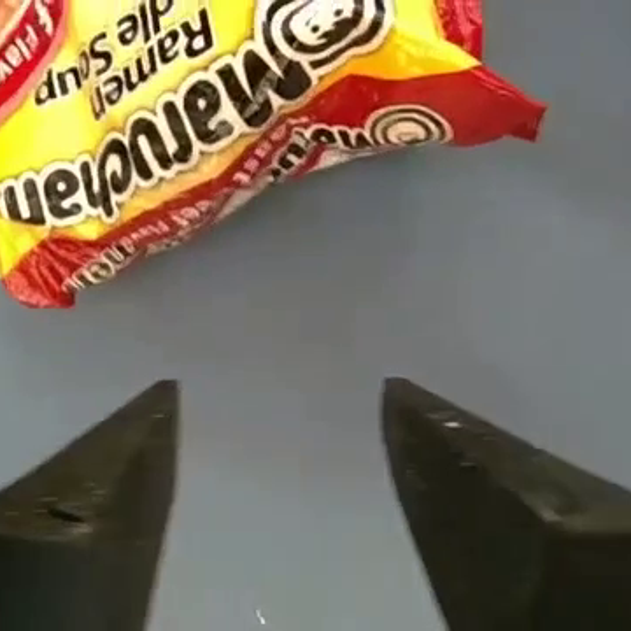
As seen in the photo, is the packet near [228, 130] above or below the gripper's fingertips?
above
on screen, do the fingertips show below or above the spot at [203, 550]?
above
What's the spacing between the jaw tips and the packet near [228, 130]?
5.4 cm
